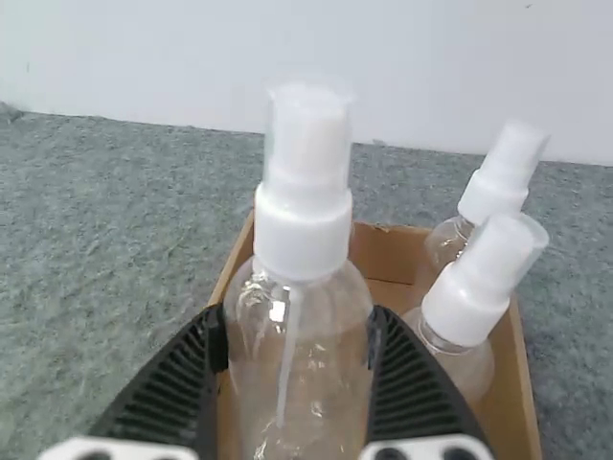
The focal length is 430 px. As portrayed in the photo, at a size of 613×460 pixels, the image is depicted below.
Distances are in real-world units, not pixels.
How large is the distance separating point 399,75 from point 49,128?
35.0cm

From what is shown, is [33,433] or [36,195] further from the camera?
[36,195]

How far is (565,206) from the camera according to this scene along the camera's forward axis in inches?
14.22

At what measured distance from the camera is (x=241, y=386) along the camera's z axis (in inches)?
5.12

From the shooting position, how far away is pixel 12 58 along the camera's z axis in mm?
438

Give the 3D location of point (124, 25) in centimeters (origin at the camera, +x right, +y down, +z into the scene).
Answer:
(-17.4, -18.7, 39.5)

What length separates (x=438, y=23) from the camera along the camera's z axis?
34.8cm

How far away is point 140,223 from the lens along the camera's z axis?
1.101ft

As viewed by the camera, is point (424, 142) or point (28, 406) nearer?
point (28, 406)

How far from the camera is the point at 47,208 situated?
13.64 inches

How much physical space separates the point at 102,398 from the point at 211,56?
0.992 ft

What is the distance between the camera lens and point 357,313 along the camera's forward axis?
12.9 cm

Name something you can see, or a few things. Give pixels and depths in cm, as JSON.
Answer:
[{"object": "bottle", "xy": [304, 231], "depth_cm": 10.3}]

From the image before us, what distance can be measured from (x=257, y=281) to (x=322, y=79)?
1.032 ft

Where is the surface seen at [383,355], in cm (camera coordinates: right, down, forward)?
(1.7, 3.1, 11.0)

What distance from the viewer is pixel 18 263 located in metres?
0.302

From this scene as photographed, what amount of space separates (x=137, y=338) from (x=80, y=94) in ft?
1.036
